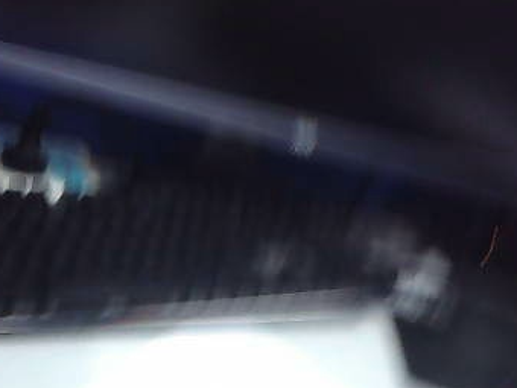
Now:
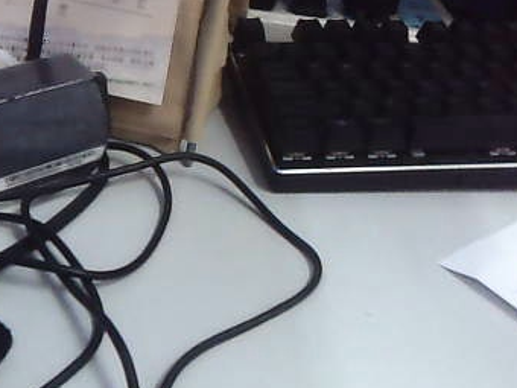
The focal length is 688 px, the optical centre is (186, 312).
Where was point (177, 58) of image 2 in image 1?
out of view
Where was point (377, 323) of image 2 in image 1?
out of view
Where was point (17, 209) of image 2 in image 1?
out of view
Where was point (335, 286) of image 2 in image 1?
out of view
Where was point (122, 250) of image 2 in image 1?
out of view
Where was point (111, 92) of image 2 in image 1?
out of view
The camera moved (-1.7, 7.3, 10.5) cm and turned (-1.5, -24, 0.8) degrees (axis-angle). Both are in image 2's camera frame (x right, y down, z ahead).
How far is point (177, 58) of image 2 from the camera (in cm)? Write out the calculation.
Same point in image 1: out of view, so can't triangulate
Depth ~ 35.7 cm
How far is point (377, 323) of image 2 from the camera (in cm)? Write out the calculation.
Same point in image 1: out of view, so can't triangulate
Depth ~ 29.7 cm
